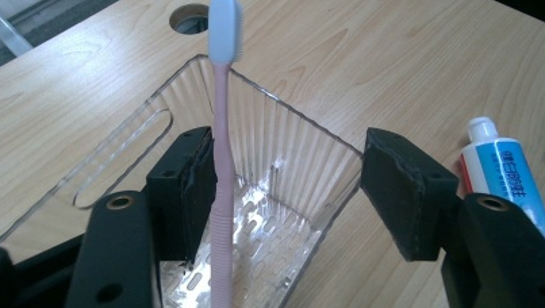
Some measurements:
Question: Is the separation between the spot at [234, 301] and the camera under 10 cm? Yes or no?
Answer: no

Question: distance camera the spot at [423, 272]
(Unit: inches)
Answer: Approximately 7.8 in.

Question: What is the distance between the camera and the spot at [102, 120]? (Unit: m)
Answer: About 0.250 m.

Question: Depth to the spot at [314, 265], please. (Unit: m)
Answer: Its depth is about 0.200 m.

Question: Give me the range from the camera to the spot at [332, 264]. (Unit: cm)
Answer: Its depth is about 20.1 cm.

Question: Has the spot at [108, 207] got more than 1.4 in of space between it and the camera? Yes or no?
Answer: yes

